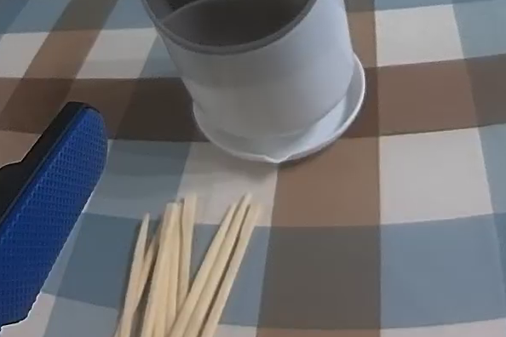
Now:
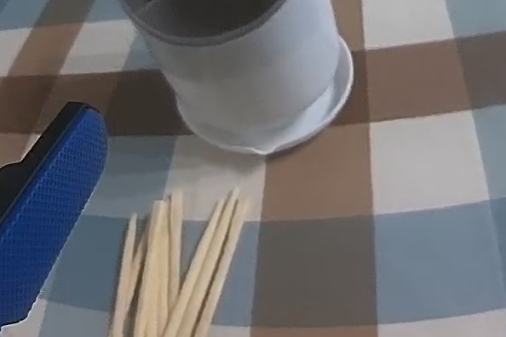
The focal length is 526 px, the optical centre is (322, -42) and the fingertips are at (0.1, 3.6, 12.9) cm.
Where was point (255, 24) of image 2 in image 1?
[275, 36]
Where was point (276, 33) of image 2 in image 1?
[294, 46]
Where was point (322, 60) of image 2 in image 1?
[337, 75]
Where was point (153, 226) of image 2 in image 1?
[166, 227]
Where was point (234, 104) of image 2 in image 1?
[250, 112]
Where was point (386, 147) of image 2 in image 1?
[395, 160]
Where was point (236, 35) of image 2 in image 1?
[256, 46]
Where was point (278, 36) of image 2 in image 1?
[297, 49]
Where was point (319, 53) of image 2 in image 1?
[334, 67]
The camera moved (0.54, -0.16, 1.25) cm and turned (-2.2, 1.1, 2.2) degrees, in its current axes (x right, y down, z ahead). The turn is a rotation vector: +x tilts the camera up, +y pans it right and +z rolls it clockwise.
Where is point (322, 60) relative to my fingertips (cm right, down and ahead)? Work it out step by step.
Same point in image 1: (337, 75)
Lens distortion: small
Corrected for the turn = (337, 75) rotated by (2.2, -1.1, -2.2) degrees = (331, 53)
Disparity in x = 331 - 322 = 9 px, too small to triangulate
Estimated depth ≈ 29.1 cm
Right of the camera ≈ 0.0 cm
Down from the camera ≈ 5.8 cm
From the fingertips = (right, down, depth) - fingertips = (0.0, 5.8, 29.1) - (0.1, 3.6, 12.9) = (-0.1, 2.2, 16.2) cm
Between the fingers? no
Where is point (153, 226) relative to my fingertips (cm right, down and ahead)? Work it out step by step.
Same point in image 1: (166, 227)
Lens distortion: too large to triangulate
Estimated depth ≈ 25.7 cm
Right of the camera ≈ -9.5 cm
Down from the camera ≈ 15.1 cm
From the fingertips = (right, down, depth) - fingertips = (-9.5, 15.1, 25.7) - (0.1, 3.6, 12.9) = (-9.6, 11.5, 12.8) cm
Between the fingers? no
